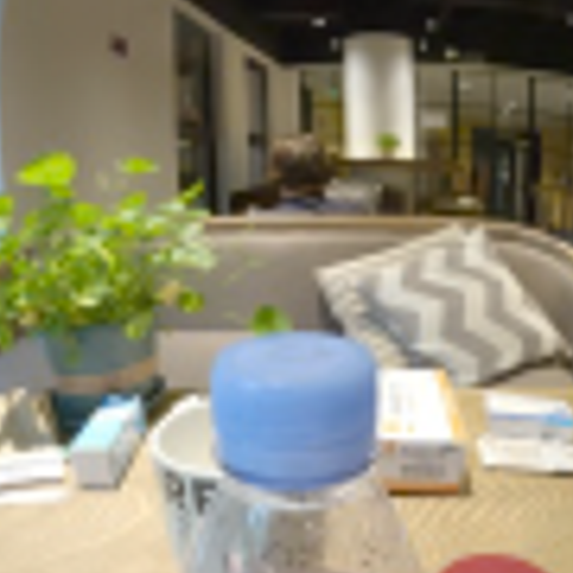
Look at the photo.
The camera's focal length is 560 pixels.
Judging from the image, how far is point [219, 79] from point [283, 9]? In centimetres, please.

About 93 cm apart.

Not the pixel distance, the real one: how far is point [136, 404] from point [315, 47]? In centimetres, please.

Estimated: 587 cm.

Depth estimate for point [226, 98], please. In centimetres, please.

About 482 cm.

